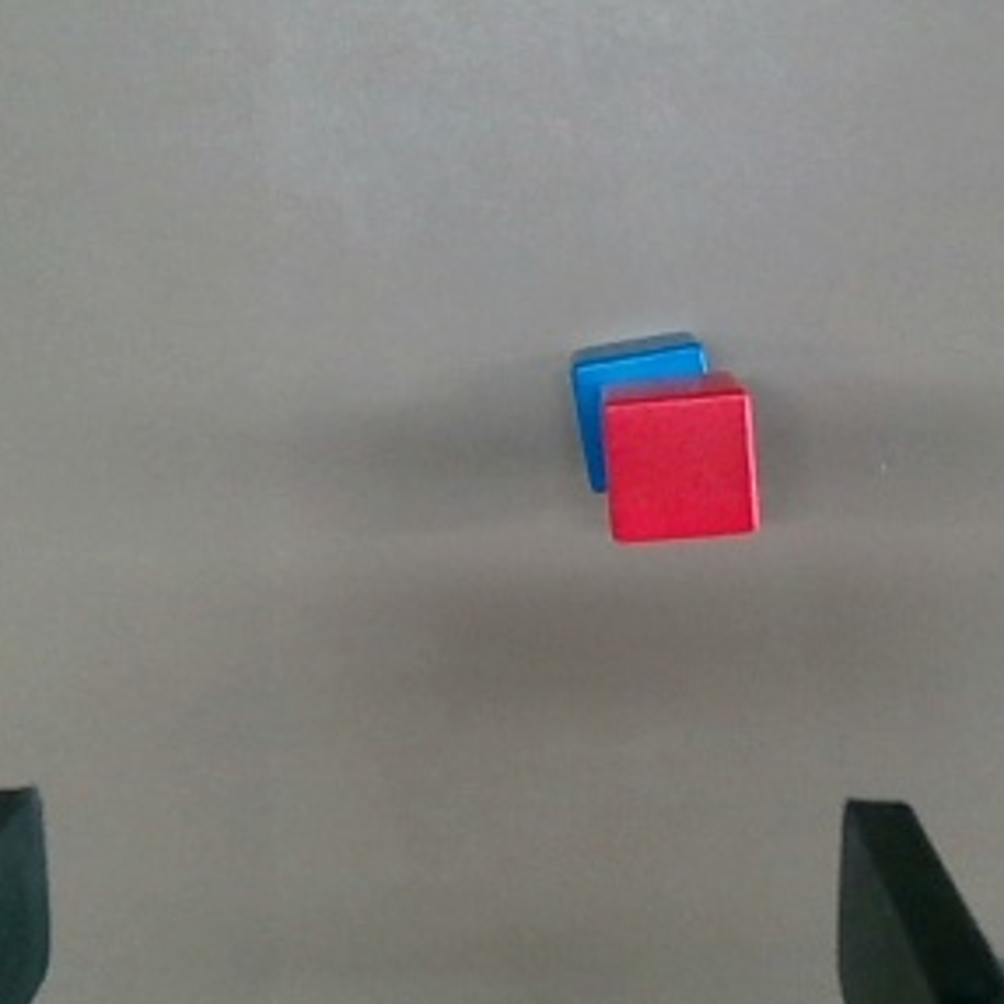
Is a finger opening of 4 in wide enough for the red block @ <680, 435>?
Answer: yes
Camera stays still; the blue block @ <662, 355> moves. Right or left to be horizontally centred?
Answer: left
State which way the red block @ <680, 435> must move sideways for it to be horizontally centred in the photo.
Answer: left
